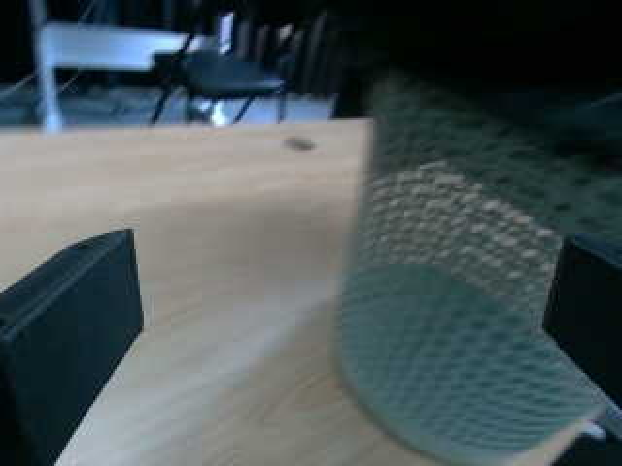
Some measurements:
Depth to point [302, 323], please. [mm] around 371 mm
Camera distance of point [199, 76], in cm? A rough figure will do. around 134 cm
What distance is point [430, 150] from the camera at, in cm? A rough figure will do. around 20 cm
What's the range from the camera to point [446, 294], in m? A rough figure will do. around 0.22 m
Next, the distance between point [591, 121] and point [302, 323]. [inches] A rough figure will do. around 11 in
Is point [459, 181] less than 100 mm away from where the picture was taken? no
